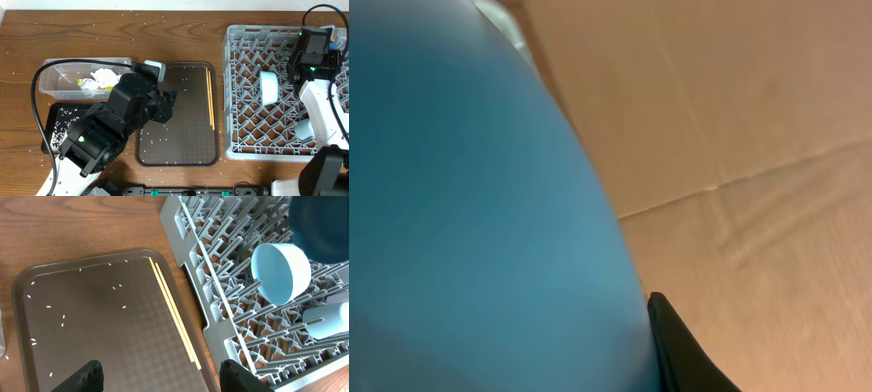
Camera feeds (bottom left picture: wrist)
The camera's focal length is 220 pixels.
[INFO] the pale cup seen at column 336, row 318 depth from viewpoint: 17.6 in
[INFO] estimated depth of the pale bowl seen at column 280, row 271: 14.5 in
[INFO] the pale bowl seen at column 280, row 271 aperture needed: 4.0 in
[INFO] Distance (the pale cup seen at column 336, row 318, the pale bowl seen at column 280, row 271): 7.9 in
